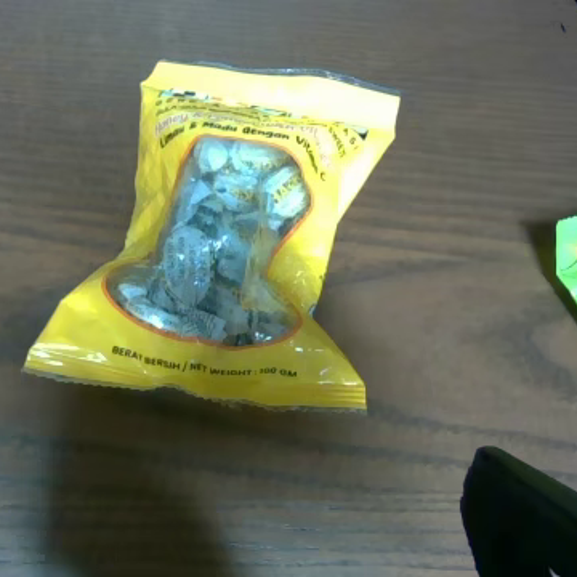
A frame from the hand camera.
<question>what in-plane offset gets the end effector aligned with the candy packet at (265,141) in the wrist cam view
Give it in inches. Number only. Positive means right and down.</question>
<answer>[0.6, -1.5]</answer>
<question>What's the along-axis gap between the gripper tips and the candy packet at (265,141) in inches? Number only.</question>
<answer>4.7</answer>
